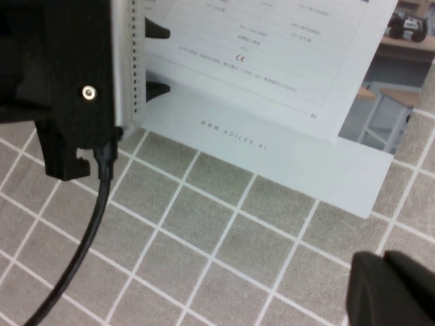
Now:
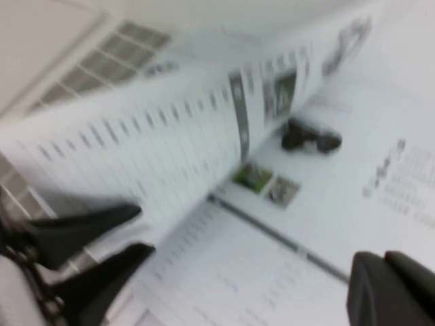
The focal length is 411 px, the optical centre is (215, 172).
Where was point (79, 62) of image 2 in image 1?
out of view
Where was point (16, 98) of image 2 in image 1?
out of view
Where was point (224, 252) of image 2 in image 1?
out of view
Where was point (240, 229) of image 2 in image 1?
out of view
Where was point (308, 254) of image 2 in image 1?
out of view
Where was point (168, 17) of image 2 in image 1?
out of view
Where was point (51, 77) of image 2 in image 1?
out of view
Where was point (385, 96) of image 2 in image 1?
out of view
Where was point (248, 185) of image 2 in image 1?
out of view
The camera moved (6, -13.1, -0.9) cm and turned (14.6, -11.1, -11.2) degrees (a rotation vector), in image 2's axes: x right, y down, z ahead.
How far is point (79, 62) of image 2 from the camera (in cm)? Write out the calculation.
Match in image 1: out of view, so can't triangulate
Depth by eye ≈ 64.3 cm
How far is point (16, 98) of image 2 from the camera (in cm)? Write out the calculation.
Match in image 1: out of view, so can't triangulate
Depth by eye ≈ 64.7 cm
